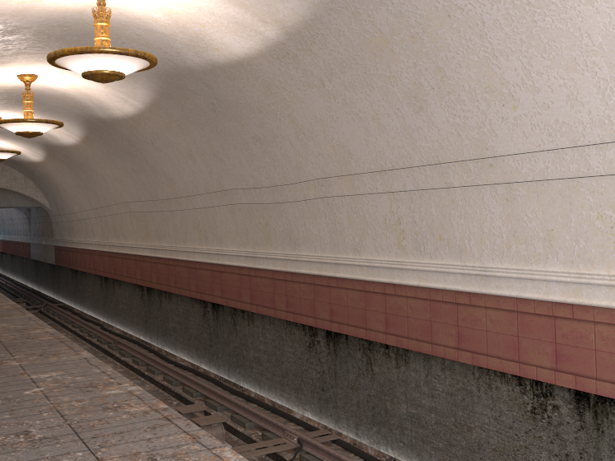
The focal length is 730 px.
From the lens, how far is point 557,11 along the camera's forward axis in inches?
190

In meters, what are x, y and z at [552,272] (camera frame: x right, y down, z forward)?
(1.97, 0.34, 5.87)

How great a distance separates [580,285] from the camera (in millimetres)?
5630

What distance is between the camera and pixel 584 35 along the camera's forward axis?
482 centimetres

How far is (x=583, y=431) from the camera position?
19.1ft

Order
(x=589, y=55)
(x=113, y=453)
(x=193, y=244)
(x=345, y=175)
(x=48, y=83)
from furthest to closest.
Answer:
(x=193, y=244)
(x=48, y=83)
(x=345, y=175)
(x=113, y=453)
(x=589, y=55)

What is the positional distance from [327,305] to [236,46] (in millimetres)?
3332

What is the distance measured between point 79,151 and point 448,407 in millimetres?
12204

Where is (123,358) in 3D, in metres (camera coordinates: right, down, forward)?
(-3.70, 2.58, 14.87)

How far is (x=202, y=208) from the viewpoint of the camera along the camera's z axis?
12.6 m

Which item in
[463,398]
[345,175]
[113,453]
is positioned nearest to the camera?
[113,453]

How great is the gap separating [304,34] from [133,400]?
12.8 ft

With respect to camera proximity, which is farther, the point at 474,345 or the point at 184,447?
the point at 474,345

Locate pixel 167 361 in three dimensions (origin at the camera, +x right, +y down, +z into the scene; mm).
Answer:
(-2693, 2524, 14192)

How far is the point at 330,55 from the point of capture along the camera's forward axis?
703 centimetres

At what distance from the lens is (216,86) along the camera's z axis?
9.22 m

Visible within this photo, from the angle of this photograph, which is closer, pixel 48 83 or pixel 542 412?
pixel 542 412

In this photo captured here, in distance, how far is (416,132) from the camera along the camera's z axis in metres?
6.87

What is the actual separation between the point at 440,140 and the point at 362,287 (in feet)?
7.76

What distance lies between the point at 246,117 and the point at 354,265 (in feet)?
8.11

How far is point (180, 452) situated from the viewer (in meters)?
5.51

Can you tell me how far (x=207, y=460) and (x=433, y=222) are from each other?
3.18 m
